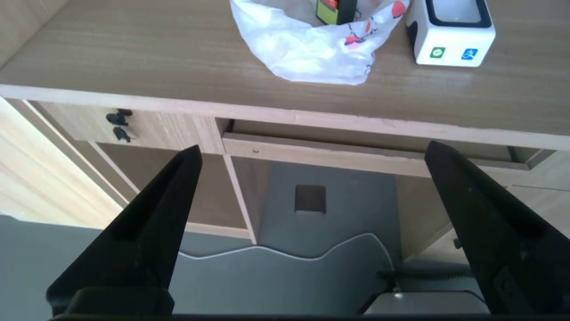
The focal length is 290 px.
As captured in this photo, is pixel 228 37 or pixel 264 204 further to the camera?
pixel 264 204

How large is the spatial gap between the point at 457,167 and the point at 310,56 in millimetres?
307

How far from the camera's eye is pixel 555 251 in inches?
2.90

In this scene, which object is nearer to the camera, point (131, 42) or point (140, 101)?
point (140, 101)

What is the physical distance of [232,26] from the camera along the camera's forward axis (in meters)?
0.495

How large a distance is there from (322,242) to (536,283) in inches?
38.34

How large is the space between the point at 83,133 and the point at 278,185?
0.707m

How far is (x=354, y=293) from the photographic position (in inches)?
36.63

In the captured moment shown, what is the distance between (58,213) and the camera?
92.9 centimetres

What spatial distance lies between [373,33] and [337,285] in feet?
2.558

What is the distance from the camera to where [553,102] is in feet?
1.343

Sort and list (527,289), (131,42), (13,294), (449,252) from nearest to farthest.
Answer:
(527,289) → (131,42) → (449,252) → (13,294)

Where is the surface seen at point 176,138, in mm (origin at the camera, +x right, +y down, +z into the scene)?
(-189, -50, 505)

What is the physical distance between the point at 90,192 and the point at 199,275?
16.91 inches

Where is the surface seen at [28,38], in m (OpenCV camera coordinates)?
(-0.419, -0.210, 0.471)

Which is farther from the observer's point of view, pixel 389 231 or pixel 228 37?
pixel 389 231

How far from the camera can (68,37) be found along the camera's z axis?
479 mm

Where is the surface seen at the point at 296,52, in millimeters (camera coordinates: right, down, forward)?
(13, -149, 377)

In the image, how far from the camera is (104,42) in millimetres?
470

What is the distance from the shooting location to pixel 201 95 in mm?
404

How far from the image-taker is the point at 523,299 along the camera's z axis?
0.254 feet

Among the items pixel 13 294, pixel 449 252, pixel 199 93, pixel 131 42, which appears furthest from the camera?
pixel 13 294

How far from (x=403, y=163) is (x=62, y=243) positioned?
1184 mm
